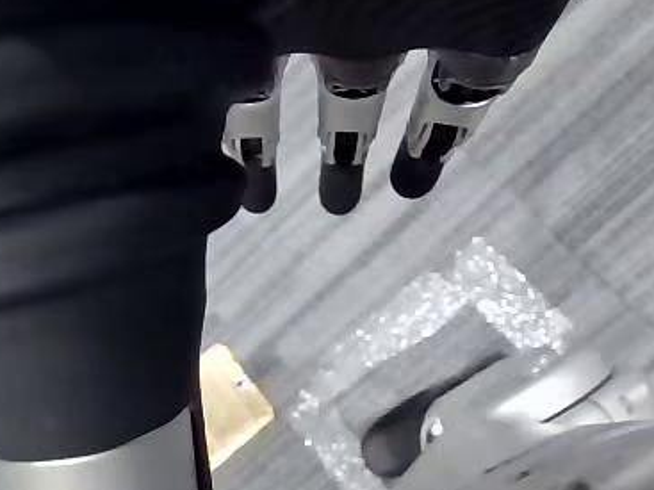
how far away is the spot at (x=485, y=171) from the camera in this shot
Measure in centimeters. 62.7 centimeters.
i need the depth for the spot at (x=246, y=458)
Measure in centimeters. 58.6 centimeters.
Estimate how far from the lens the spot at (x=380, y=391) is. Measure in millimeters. 587 millimeters.
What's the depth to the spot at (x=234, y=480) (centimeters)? 58.1 centimeters.
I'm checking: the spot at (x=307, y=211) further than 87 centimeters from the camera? No.
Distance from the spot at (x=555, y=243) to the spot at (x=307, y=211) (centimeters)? 26.1 centimeters.
